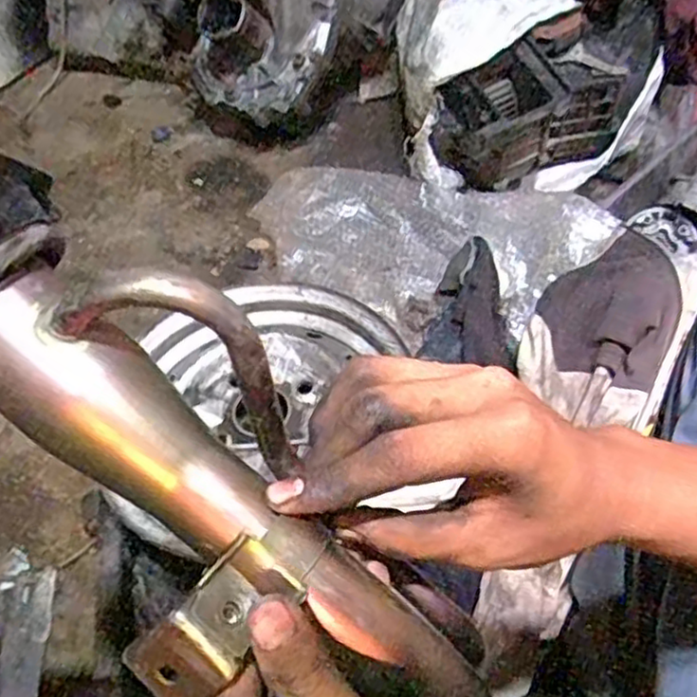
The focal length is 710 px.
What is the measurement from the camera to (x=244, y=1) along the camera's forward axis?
1.07 metres

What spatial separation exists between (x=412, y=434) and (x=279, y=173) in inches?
40.58

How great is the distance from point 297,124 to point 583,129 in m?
0.46

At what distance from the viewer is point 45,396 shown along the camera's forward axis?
0.817 feet

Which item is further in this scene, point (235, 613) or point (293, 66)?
point (293, 66)

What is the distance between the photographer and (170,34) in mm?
1257

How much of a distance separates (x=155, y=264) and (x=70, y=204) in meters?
0.18

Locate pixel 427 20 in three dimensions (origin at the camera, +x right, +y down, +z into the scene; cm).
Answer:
(12.3, -48.6, 104.4)

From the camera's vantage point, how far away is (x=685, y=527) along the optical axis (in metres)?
0.30

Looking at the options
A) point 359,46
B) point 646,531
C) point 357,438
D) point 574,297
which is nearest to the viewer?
point 357,438

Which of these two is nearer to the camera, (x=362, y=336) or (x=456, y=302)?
(x=362, y=336)

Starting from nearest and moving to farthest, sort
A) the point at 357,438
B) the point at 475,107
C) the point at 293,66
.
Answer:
the point at 357,438 → the point at 475,107 → the point at 293,66

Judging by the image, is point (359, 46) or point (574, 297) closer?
point (574, 297)

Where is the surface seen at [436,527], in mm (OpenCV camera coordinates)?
(36, 70, 272)

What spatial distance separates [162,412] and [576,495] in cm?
16.1

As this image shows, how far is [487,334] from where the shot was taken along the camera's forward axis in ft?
3.18

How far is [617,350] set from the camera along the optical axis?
845 millimetres

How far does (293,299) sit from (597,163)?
565 mm

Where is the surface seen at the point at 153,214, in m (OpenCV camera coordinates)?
(-0.308, -0.216, 1.176)

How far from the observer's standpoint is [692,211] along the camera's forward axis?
98.6 cm

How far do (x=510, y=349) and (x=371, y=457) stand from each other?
750mm

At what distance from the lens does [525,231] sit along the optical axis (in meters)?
1.01

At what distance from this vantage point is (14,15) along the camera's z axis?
133.9 centimetres
